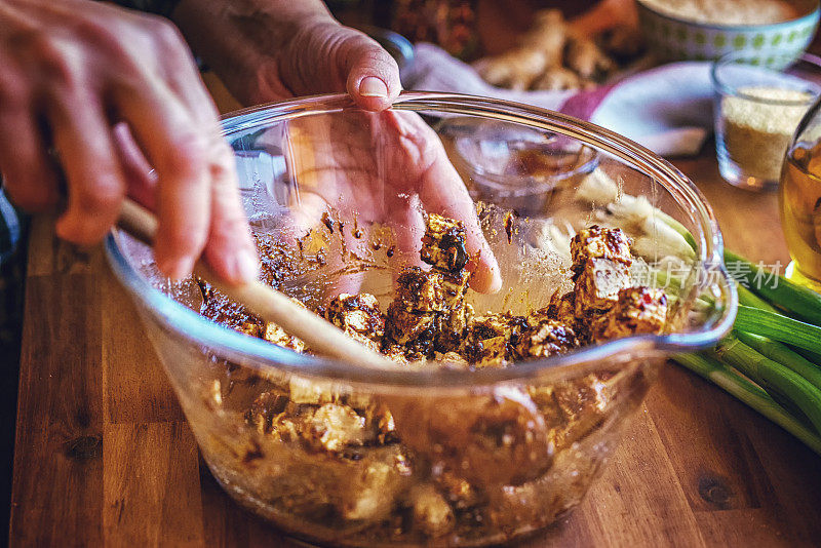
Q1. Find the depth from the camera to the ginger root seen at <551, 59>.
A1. about 0.975 metres

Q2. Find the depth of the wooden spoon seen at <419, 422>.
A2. about 0.458 metres

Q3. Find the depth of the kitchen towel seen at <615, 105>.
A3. about 0.795 metres

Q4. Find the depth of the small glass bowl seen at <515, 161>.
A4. about 0.634 metres

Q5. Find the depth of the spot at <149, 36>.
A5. about 0.420 metres

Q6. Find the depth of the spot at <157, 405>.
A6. about 0.567 metres

